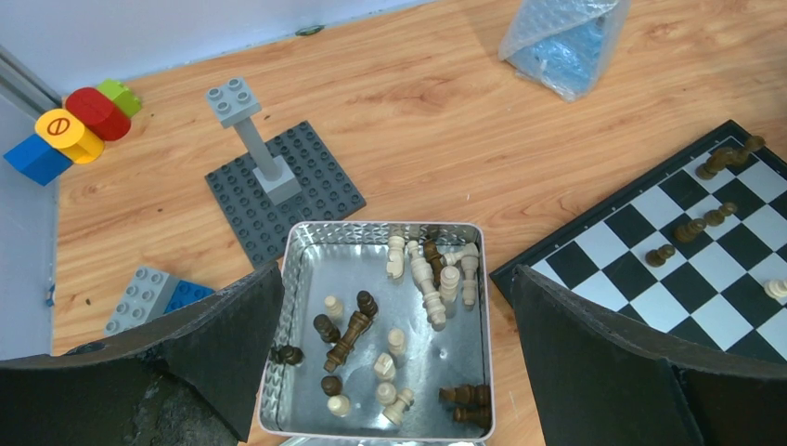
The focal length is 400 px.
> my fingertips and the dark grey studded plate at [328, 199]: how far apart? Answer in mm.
About 277mm from the dark grey studded plate at [328, 199].
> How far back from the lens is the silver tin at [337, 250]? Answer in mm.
The silver tin at [337, 250] sits about 395mm away.
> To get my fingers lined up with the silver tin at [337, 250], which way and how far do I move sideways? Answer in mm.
Best guess: 61mm left.
